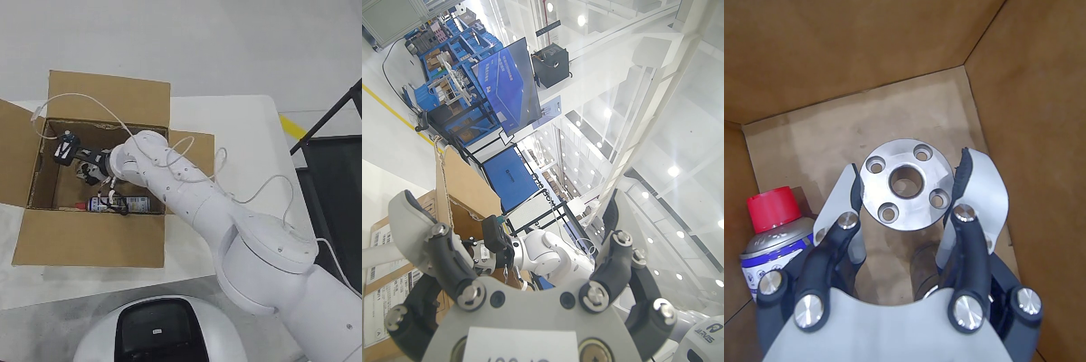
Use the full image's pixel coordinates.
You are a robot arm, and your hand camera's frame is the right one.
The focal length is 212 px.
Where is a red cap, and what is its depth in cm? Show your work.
Pixel: (773, 208)
Endpoints: (767, 191), (779, 225)
Apparent size = sqrt((779 - 767)**2 + (225 - 191)**2) = 36 px
Physical size ~ 2.6 cm
Depth = focal length * physical size / apparent size = 212 * 2.6 / 36 = 15.3 cm
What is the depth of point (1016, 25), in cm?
10.8
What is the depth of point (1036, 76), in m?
0.107
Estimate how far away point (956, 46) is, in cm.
15.0
